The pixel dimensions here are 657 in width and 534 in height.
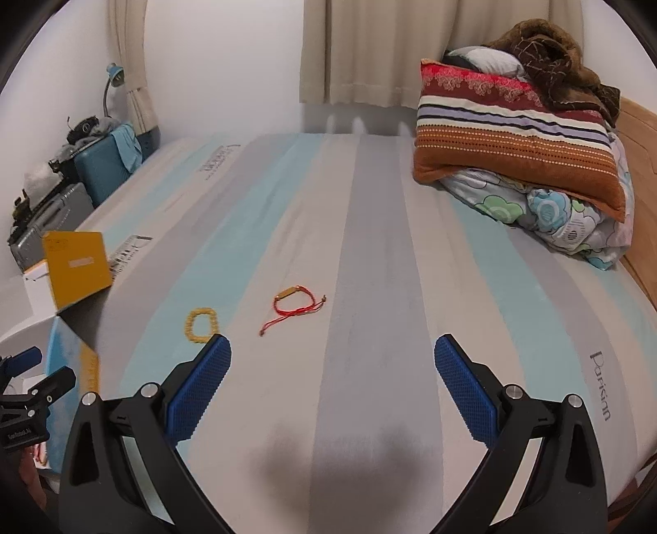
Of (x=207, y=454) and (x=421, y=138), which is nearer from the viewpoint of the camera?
(x=207, y=454)

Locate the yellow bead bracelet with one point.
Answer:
[201, 325]

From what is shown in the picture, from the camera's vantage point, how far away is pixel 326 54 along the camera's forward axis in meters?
0.679

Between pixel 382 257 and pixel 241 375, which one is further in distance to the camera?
pixel 382 257

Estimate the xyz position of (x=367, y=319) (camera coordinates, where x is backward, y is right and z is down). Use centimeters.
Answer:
(-36.5, 4.7, 7.6)

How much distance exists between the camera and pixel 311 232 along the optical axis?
52.9 centimetres

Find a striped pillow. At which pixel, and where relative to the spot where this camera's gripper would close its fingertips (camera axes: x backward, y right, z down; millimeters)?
(513, 136), offset (-334, 456, -374)

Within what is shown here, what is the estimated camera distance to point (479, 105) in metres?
0.532

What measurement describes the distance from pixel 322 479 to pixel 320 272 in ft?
1.068

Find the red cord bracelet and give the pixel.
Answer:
(298, 308)

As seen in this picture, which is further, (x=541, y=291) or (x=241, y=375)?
(x=541, y=291)

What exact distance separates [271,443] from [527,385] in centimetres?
35.8

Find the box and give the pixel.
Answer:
(76,267)

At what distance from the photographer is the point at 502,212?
0.591 m

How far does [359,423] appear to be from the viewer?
252mm

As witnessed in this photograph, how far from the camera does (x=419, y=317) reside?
14.51 inches

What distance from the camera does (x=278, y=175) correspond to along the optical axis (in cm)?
72.9

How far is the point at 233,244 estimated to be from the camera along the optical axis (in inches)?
19.39

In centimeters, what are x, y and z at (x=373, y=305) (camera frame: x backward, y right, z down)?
(-38.6, 5.8, 5.8)

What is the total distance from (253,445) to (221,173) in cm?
80.9

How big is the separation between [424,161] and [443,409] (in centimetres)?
64.6
